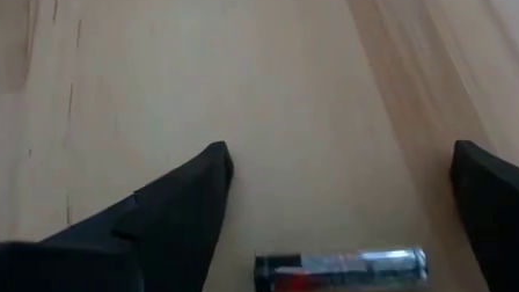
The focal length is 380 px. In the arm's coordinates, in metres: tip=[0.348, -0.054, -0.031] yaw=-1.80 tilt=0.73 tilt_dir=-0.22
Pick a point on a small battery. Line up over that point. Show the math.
Small battery: at (341, 269)
Going straight down, the gripper lands at: (332, 164)
Gap right in the picture: about 0.000 m
Gap up in the picture: about -0.027 m
Picture right, in the arm's axes = (cos(yaw), sin(yaw)) = (cos(-1.80), sin(-1.80)) = (-0.227, -0.974)
Picture up, in the arm's axes = (-sin(yaw), cos(yaw)) = (0.974, -0.227)
Move = gap right * picture right + gap up * picture up = 0.000 * (-0.227, -0.974) + (-0.027) * (0.974, -0.227) = (-0.026, 0.006) m
Target = tip + move = (0.348, -0.054) + (-0.026, 0.006) = (0.322, -0.048) m
Length of the move = sqrt((-0.026)^2 + 0.006^2) = 0.027 m
Lined up before the move (within 0.02 m)? 0.027 >= 0.02, so no
